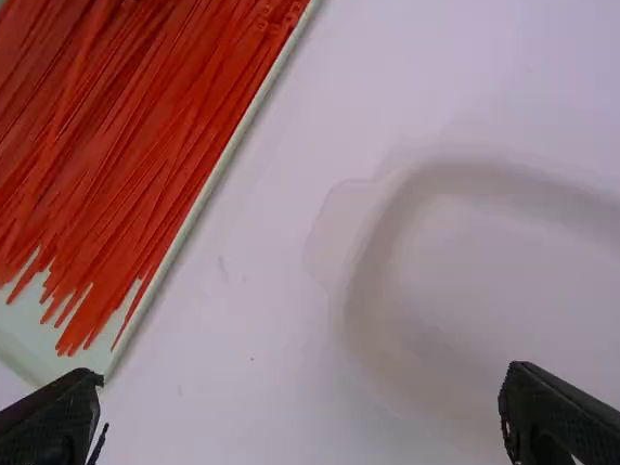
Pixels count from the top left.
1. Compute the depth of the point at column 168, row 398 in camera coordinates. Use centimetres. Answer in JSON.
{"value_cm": 26.7}
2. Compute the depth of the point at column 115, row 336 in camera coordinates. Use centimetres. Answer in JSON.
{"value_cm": 27.9}
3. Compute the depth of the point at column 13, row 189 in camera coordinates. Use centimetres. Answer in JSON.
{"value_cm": 31.1}
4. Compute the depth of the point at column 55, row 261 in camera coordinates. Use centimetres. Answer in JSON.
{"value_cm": 29.4}
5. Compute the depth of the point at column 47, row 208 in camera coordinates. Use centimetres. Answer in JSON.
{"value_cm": 30.3}
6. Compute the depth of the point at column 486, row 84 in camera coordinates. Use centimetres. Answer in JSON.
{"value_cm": 27.3}
